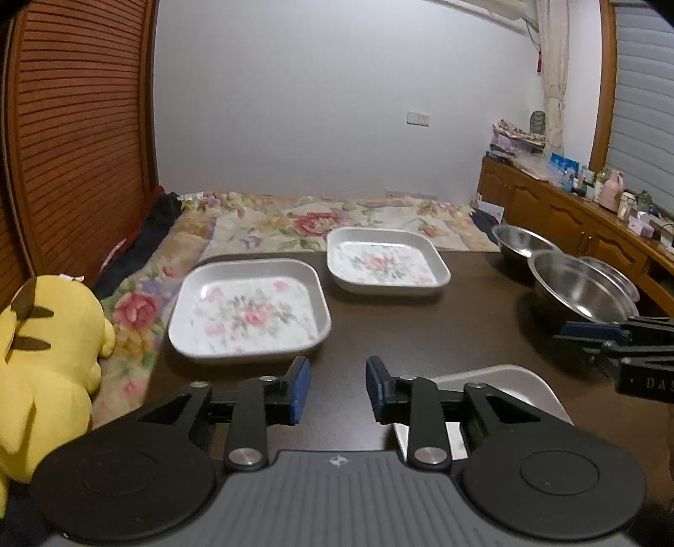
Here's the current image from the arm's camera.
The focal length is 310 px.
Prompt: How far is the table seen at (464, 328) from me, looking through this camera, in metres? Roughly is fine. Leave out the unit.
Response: 0.3

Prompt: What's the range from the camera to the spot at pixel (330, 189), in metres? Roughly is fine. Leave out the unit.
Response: 2.0

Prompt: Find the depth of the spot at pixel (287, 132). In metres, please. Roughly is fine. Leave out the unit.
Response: 1.8

